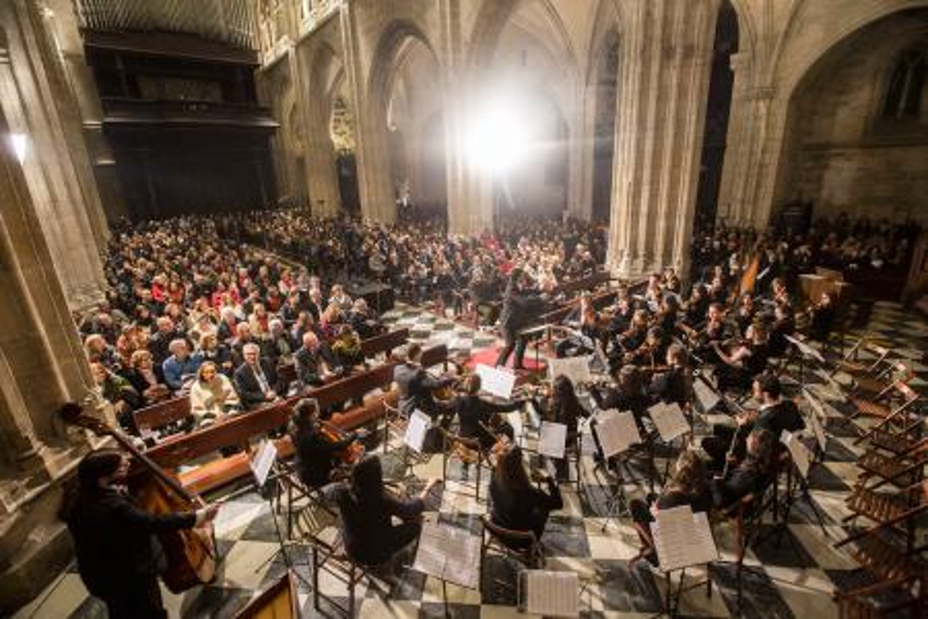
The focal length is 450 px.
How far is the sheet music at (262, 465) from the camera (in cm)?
371.1
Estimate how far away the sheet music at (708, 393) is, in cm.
457.0
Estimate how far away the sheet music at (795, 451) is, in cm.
348.0
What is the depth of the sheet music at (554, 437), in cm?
413.7
